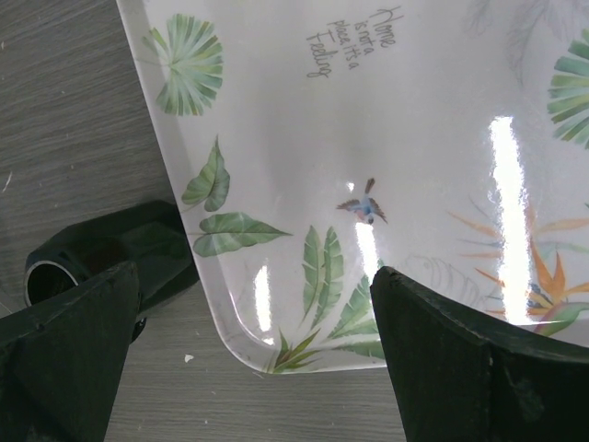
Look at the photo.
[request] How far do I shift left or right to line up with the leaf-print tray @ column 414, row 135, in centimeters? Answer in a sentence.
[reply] Lining my fingers up with the leaf-print tray @ column 414, row 135 takes a sideways move of 9.8 centimeters right.
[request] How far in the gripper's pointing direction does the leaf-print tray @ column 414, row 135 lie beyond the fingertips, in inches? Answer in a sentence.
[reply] In the gripper's forward direction, the gap from the tips to the leaf-print tray @ column 414, row 135 measures 4.7 inches.
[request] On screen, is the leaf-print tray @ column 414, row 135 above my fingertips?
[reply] Yes.
